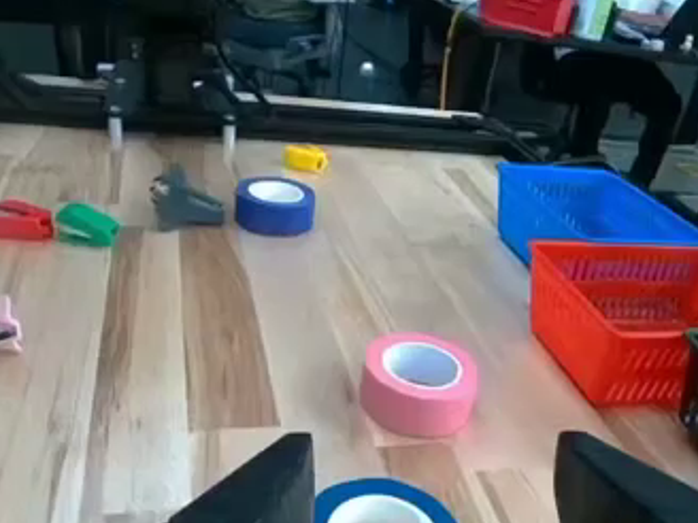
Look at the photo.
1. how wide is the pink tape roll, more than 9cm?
No.
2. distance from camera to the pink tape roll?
Around 36.8cm.
